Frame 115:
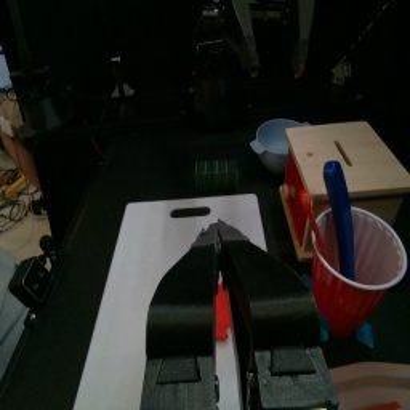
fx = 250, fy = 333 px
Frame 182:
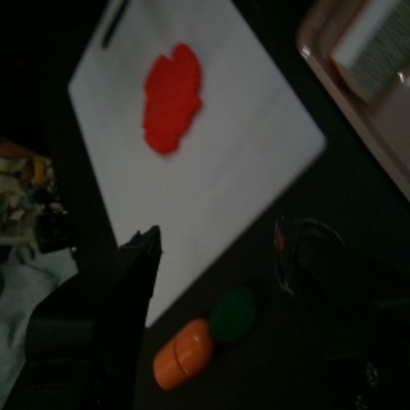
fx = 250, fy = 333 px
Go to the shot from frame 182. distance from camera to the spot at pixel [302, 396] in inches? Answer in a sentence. Measured from the camera, the spot at pixel [302, 396] is 8.8 inches away.
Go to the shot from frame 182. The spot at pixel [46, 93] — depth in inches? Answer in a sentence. The camera sees the spot at pixel [46, 93] at a depth of 21.1 inches.
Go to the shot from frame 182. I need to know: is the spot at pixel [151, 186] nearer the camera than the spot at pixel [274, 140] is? No
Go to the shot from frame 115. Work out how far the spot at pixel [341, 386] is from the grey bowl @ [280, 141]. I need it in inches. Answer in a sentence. The actual distance between the spot at pixel [341, 386] and the grey bowl @ [280, 141] is close to 17.4 inches.
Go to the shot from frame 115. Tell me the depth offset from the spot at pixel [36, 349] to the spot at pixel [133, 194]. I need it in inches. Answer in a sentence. Seen from the camera, the spot at pixel [133, 194] lies further off than the spot at pixel [36, 349] by about 8.5 inches.
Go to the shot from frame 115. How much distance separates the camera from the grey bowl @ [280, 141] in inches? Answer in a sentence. Seen from the camera, the grey bowl @ [280, 141] lies at a depth of 25.1 inches.
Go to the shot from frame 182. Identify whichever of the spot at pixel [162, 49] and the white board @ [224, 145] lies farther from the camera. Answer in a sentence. In terms of distance to the camera, between the spot at pixel [162, 49] and the white board @ [224, 145] the larger belongs to the spot at pixel [162, 49].
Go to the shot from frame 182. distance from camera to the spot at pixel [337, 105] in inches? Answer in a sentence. The spot at pixel [337, 105] has a depth from the camera of 8.8 inches.
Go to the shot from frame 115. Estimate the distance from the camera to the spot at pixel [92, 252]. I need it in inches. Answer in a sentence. From where the picture was taken, the spot at pixel [92, 252] is about 18.5 inches away.
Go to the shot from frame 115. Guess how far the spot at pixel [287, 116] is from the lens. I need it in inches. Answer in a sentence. The camera depth at the spot at pixel [287, 116] is 30.5 inches.
